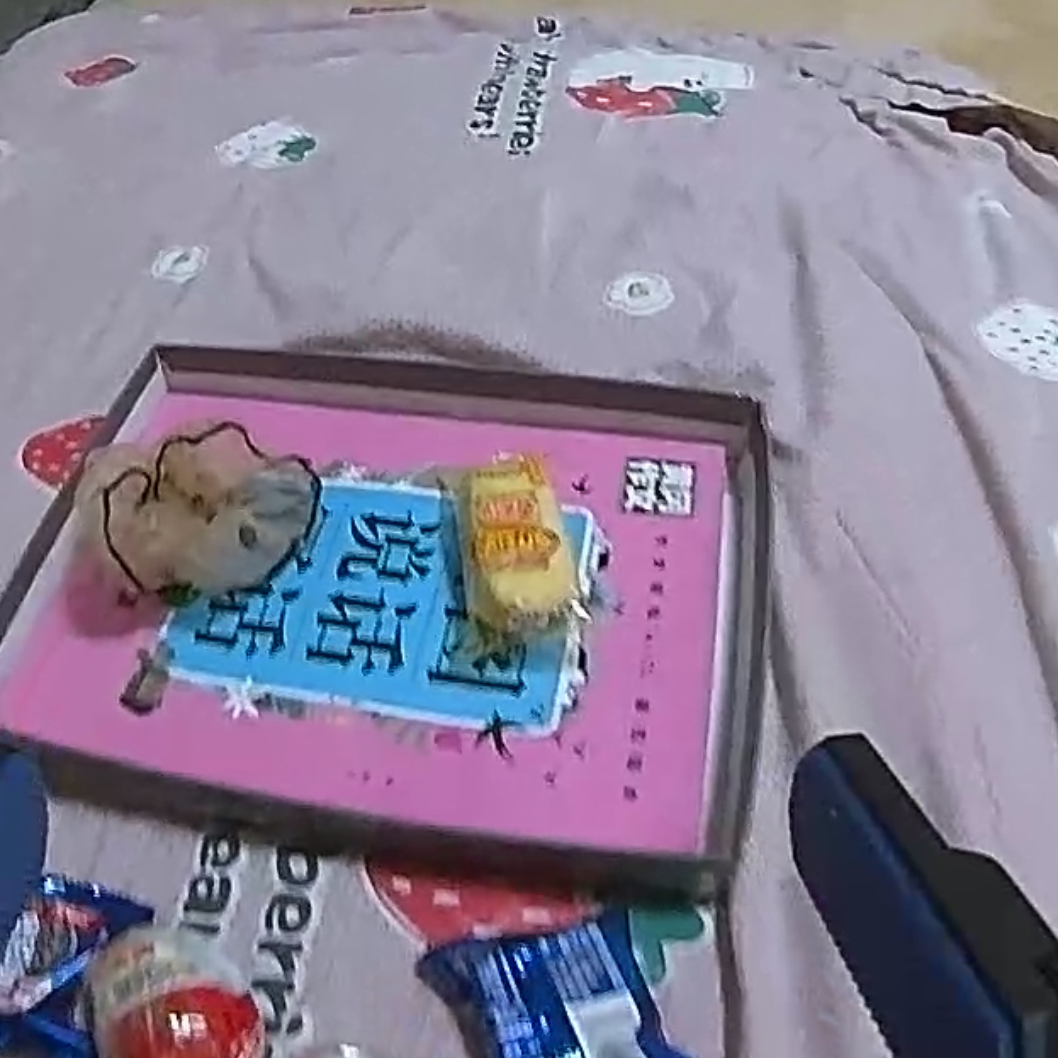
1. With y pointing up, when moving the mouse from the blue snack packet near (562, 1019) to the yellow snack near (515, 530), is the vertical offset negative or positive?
positive
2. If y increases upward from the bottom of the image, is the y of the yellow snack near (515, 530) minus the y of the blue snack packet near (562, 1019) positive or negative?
positive
